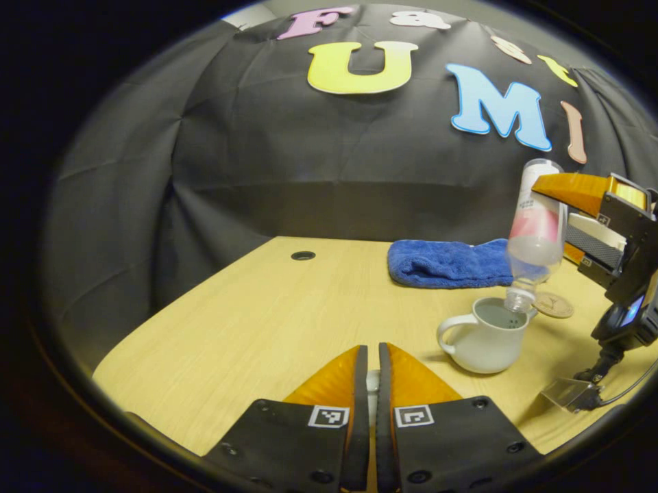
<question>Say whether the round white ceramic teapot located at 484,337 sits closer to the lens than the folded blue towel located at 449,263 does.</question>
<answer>yes</answer>
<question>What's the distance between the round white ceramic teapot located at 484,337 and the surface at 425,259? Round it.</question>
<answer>Approximately 9 in.</answer>
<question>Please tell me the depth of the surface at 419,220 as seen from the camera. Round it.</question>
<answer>Close to 23 in.</answer>
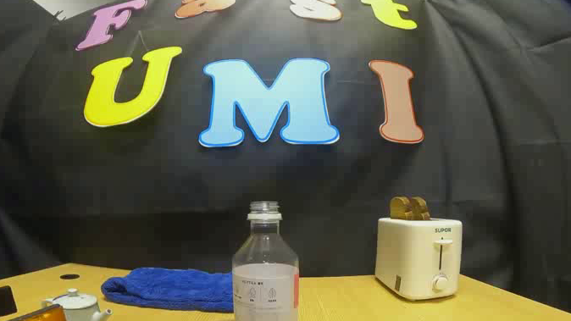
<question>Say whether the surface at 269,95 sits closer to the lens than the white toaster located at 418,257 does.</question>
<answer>no</answer>
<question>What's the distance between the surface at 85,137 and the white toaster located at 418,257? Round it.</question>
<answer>Approximately 38 in.</answer>
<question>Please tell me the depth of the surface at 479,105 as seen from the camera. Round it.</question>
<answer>Close to 28 in.</answer>
